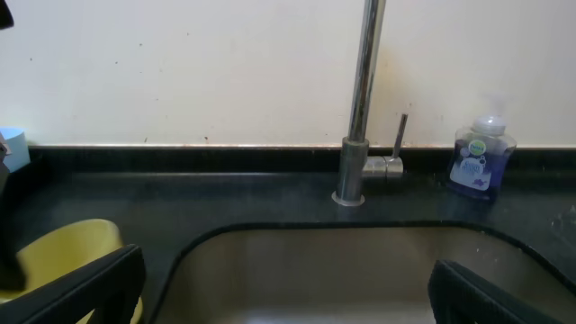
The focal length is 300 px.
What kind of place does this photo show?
It shows a sink area with a dark countertop against a pale wall.

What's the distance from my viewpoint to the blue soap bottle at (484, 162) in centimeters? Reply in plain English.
The blue soap bottle at (484, 162) has a depth from the camera of 43.3 cm.

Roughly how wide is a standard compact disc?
About 12 centimetres

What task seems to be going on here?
It looks like something is being done at the sink, perhaps washing up, though the exact task isn't clear.

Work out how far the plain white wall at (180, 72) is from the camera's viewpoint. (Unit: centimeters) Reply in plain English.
The estimated depth of the plain white wall at (180, 72) from the camera is 44.0 cm.

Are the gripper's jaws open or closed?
The jaws are open, with a wide gap between them.

